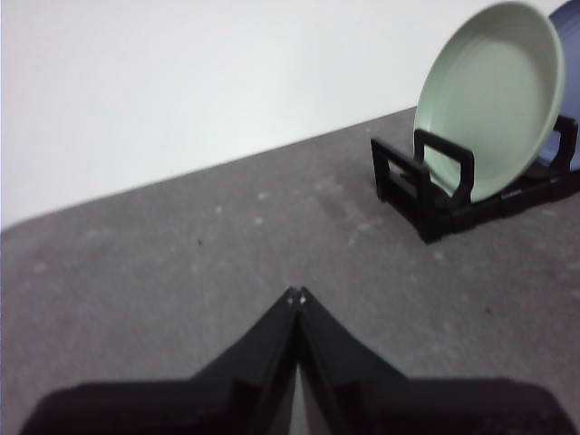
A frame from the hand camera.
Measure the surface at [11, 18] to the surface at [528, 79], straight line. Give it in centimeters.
approximately 68.5 cm
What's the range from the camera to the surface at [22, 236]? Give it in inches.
approximately 25.6 in
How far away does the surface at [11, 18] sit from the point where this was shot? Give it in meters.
approximately 0.596 m
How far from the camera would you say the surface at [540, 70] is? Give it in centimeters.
approximately 36.7 cm
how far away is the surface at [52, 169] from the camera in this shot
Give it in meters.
approximately 0.695 m
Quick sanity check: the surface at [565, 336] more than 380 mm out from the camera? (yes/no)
no
